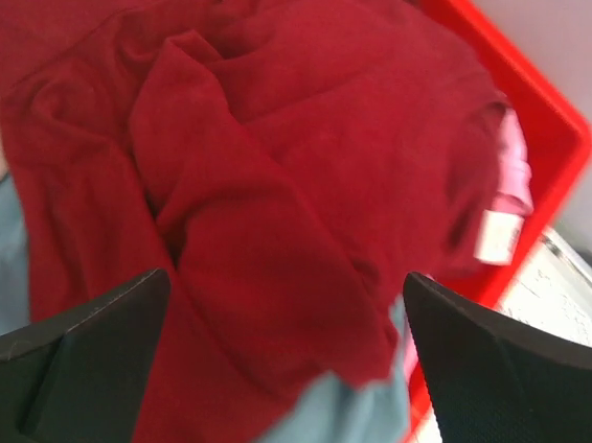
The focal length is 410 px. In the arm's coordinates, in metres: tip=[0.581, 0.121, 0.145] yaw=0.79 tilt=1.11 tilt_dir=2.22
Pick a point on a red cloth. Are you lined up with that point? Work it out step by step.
Red cloth: at (203, 133)
Where the gripper would land if lowered vertically: (267, 286)
Offset right in the image ≈ -0.029 m
Offset up in the image ≈ 0.068 m
Image right, in the arm's axes = (cos(yaw), sin(yaw)) = (cos(0.79), sin(0.79)) = (0.704, 0.710)
Image up, in the arm's axes = (-sin(yaw), cos(yaw)) = (-0.710, 0.704)
Move = offset right × image right + offset up × image up = -0.029 × (0.704, 0.710) + 0.068 × (-0.710, 0.704) = (-0.069, 0.027) m
New position = tip + move = (0.581, 0.121) + (-0.069, 0.027) = (0.512, 0.148) m
Length of the move = √((-0.069)² + 0.027²) = 0.074 m
Lined up (within 0.02 m)? 0.074 ≥ 0.02, so no
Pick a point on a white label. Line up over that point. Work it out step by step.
White label: at (500, 228)
Where the gripper would land if lowered vertically: (267, 286)
Offset right in the image ≈ 0.123 m
Offset up in the image ≈ 0.033 m
Image right, in the arm's axes = (cos(yaw), sin(yaw)) = (cos(0.79), sin(0.79)) = (0.704, 0.710)
Image up, in the arm's axes = (-sin(yaw), cos(yaw)) = (-0.710, 0.704)
Move = offset right × image right + offset up × image up = 0.123 × (0.704, 0.710) + 0.033 × (-0.710, 0.704) = (0.063, 0.111) m
New position = tip + move = (0.581, 0.121) + (0.063, 0.111) = (0.644, 0.232) m
Length of the move = √(0.063² + 0.111²) = 0.128 m
Lined up before moving (within 0.02 m)? 0.128 ≥ 0.02, so no
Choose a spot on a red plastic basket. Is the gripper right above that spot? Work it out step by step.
Red plastic basket: at (559, 134)
Where the gripper would land if lowered vertically: (267, 286)
Offset right in the image ≈ 0.191 m
Offset up in the image ≈ 0.102 m
Image right, in the arm's axes = (cos(yaw), sin(yaw)) = (cos(0.79), sin(0.79)) = (0.704, 0.710)
Image up, in the arm's axes = (-sin(yaw), cos(yaw)) = (-0.710, 0.704)
Move = offset right × image right + offset up × image up = 0.191 × (0.704, 0.710) + 0.102 × (-0.710, 0.704) = (0.062, 0.207) m
New position = tip + move = (0.581, 0.121) + (0.062, 0.207) = (0.643, 0.328) m
Length of the move = √(0.062² + 0.207²) = 0.216 m
Lined up (within 0.02 m)? 0.216 ≥ 0.02, so no
